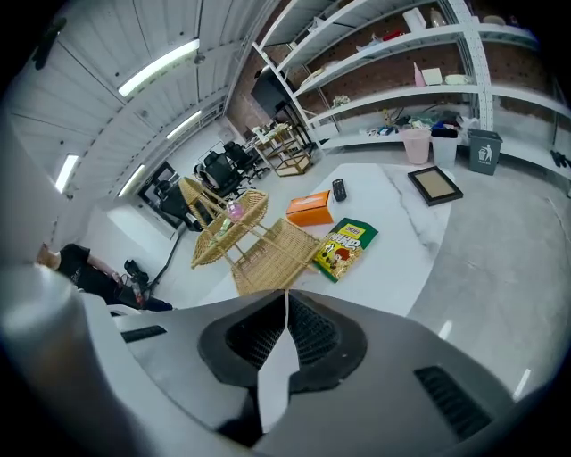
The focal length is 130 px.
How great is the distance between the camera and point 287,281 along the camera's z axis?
293mm

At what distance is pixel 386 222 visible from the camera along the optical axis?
30.8 cm

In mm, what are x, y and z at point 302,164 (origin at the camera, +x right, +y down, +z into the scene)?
(208, -887, 1928)

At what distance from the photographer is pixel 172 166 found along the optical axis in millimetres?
3840

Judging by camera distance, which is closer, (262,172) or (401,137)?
(401,137)

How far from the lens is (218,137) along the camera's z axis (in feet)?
13.58

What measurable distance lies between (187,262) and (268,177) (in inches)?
97.85

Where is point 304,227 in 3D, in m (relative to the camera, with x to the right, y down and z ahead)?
(0.058, 0.012, 0.469)

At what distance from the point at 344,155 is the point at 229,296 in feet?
6.53

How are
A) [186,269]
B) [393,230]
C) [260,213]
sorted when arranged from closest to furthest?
[260,213]
[393,230]
[186,269]

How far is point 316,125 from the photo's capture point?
7.454 ft

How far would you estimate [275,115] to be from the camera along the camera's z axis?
2283mm

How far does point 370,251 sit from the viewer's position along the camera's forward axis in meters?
0.29

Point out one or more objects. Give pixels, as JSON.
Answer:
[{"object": "basket", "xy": [259, 241]}]

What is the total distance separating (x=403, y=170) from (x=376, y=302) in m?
0.44

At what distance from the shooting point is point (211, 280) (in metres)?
1.42

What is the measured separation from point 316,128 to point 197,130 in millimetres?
4401

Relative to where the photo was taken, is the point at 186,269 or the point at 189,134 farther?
the point at 189,134
